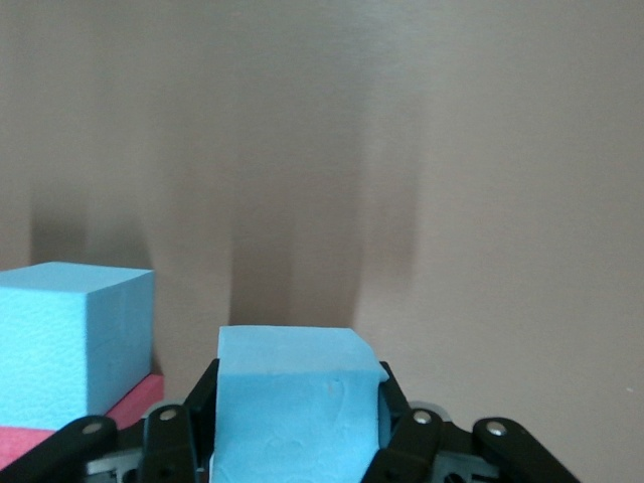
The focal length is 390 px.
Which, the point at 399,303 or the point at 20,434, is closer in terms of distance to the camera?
the point at 20,434

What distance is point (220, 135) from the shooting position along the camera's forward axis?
8.22 inches

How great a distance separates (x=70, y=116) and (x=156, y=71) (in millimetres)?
53

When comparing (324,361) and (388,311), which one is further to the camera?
(388,311)

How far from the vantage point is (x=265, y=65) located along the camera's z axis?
205 mm

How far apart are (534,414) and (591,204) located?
0.396 feet

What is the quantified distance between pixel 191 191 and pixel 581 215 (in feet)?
0.694

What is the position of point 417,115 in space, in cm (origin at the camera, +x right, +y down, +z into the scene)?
(4.9, -6.9, 20.7)

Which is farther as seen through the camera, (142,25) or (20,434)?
(142,25)

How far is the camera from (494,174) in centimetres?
20.8

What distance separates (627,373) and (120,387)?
10.64 inches

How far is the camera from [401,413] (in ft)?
0.393

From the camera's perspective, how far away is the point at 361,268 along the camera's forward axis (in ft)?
0.700

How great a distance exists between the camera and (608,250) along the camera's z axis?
0.211 meters

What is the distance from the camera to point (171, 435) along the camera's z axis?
0.332 feet

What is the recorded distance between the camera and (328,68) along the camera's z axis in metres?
0.205

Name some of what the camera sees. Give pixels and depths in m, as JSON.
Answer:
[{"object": "light blue cube", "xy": [292, 403], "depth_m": 0.123}]

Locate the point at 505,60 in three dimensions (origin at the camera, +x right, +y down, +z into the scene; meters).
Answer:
(0.095, -0.097, 0.204)
